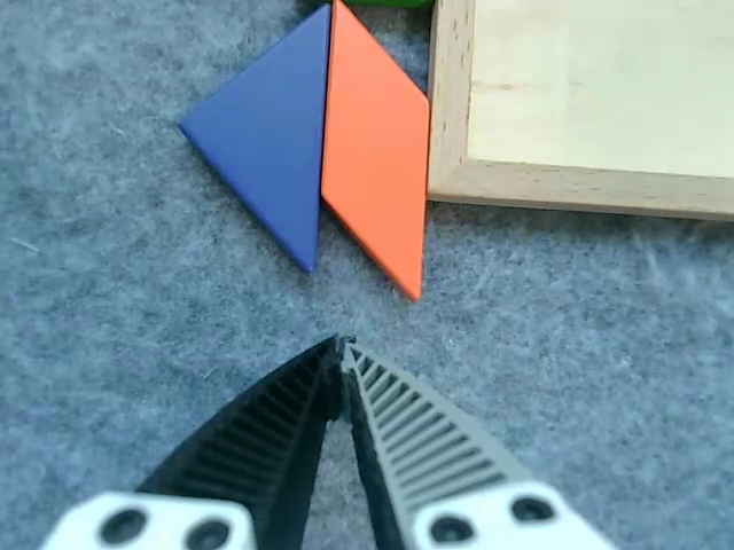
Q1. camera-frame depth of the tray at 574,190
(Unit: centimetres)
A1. I'd estimate 12.6 cm.

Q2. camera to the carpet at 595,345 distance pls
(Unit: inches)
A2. It's about 5.3 in away.

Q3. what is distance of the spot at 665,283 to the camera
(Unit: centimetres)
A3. Roughly 13.5 cm.

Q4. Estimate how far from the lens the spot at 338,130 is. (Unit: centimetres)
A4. About 12.1 cm.

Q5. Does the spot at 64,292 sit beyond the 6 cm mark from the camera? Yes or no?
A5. yes

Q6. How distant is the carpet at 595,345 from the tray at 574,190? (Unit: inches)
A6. Best guess: 1.6 in.

